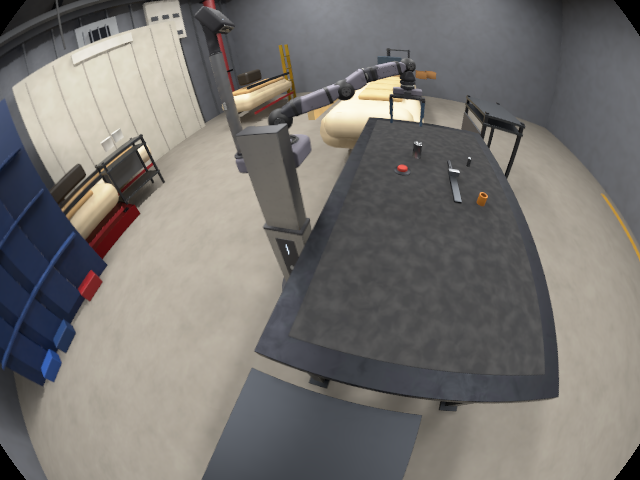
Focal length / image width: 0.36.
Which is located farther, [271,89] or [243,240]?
[271,89]

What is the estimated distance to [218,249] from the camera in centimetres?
212.0

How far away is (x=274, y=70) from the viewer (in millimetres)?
6512

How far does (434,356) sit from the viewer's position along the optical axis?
515 millimetres

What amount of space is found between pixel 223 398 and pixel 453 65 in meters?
8.496

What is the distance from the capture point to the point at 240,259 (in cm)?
199.9

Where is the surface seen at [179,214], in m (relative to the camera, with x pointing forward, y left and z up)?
(2.656, 1.883, 0.342)

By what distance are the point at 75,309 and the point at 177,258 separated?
189.2 centimetres

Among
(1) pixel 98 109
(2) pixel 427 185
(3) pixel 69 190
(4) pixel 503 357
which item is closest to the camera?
(4) pixel 503 357

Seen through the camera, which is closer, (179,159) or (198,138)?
(179,159)

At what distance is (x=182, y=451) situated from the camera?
2.858 feet

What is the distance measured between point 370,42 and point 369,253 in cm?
744.9

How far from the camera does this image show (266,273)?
1862 millimetres

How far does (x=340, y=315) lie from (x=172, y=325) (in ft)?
5.558

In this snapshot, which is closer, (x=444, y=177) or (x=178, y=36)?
(x=444, y=177)

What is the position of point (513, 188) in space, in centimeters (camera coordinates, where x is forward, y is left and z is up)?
(228.2, -264.3, 70.4)

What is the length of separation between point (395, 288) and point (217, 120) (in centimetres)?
737.9

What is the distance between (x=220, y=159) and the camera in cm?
363.9

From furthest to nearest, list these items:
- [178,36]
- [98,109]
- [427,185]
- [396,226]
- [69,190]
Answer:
1. [178,36]
2. [98,109]
3. [69,190]
4. [427,185]
5. [396,226]

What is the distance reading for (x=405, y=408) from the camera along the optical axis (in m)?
1.044

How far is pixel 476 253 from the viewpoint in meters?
0.718

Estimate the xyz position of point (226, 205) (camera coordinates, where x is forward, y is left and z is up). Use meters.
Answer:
(2.613, 1.142, 0.421)

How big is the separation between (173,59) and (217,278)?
20.545 ft
